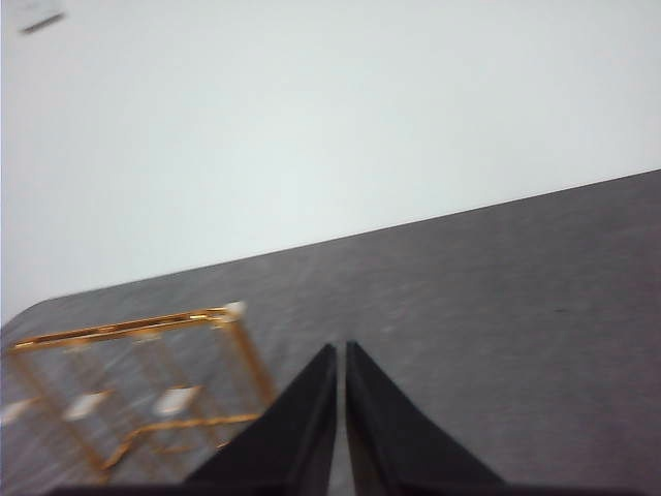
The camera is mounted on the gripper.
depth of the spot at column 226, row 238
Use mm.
875mm.

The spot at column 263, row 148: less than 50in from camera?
Yes.

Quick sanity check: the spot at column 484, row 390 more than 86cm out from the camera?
No.

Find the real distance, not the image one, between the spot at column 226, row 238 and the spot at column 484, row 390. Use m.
0.583m.

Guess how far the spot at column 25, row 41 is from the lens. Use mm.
770mm.

